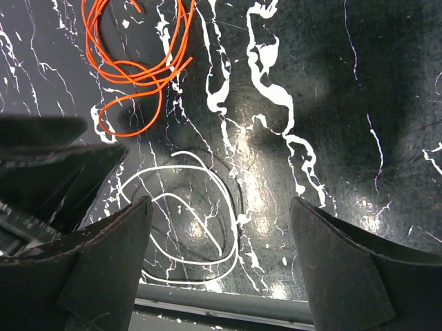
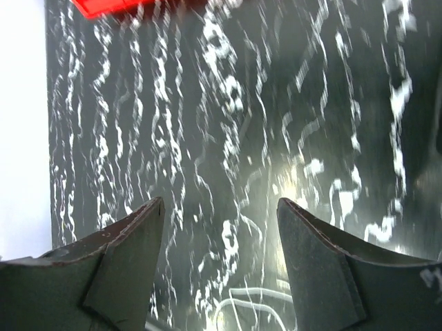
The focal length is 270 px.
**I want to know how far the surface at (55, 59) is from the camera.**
~61.0 cm

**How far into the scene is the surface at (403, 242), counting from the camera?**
~25.3 cm

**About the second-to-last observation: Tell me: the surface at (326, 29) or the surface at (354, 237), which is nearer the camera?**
the surface at (354, 237)

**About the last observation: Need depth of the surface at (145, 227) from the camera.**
~11.0 cm

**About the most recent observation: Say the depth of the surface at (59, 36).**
~59.3 cm

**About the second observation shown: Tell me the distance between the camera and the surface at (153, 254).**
~12.5 cm

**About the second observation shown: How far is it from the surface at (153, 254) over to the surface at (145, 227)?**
~2.2 cm

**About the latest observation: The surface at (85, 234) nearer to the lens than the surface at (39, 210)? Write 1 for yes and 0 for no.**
1

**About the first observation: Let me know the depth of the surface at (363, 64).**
~16.2 cm

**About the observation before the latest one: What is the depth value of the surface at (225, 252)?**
~24.7 cm

